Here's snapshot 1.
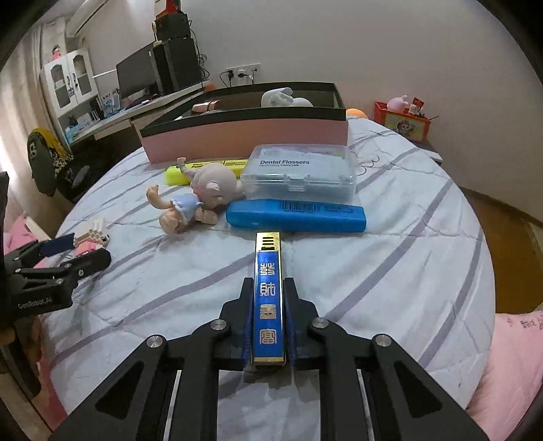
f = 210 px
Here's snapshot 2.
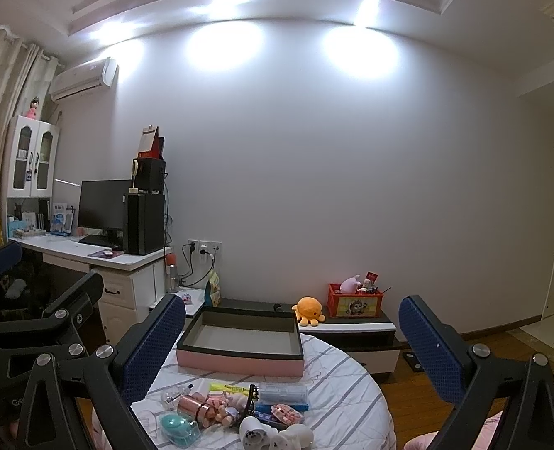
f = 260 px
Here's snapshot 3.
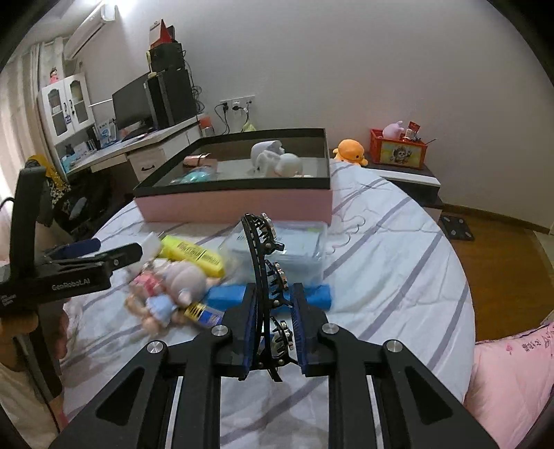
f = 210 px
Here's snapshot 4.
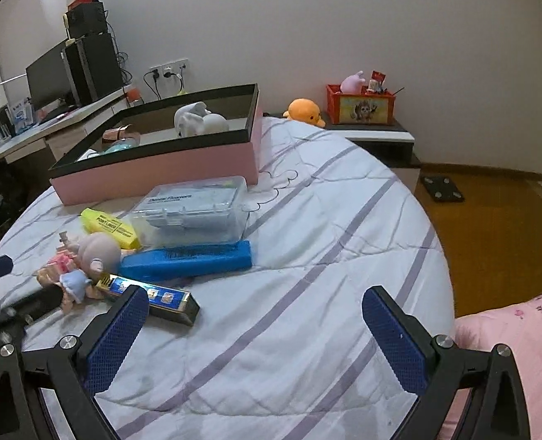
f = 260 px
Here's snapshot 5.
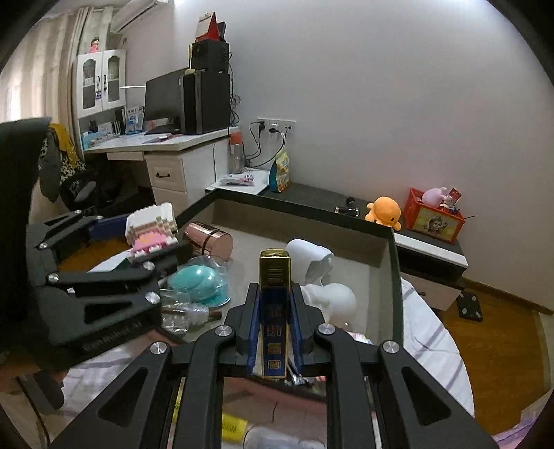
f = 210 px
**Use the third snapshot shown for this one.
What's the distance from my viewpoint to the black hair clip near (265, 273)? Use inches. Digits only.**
4

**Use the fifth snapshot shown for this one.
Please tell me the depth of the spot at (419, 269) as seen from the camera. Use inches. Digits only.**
34

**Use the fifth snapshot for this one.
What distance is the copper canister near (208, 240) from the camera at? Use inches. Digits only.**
10

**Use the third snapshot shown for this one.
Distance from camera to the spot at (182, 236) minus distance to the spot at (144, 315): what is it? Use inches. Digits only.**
4

